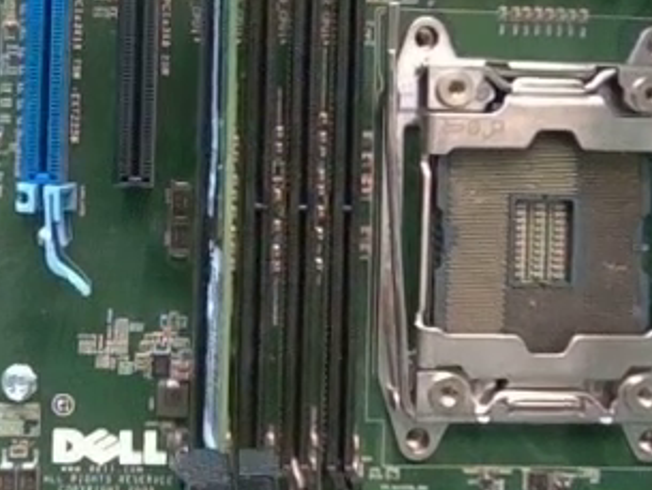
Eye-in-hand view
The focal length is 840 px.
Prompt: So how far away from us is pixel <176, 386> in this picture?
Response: 19.9 centimeters

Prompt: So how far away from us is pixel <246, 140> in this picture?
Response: 19.6 centimeters

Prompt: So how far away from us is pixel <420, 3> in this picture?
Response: 20.3 centimeters

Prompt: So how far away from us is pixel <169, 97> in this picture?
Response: 19.3 centimeters

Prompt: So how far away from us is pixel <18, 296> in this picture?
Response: 19.0 centimeters

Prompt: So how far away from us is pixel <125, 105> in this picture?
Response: 18.7 centimeters

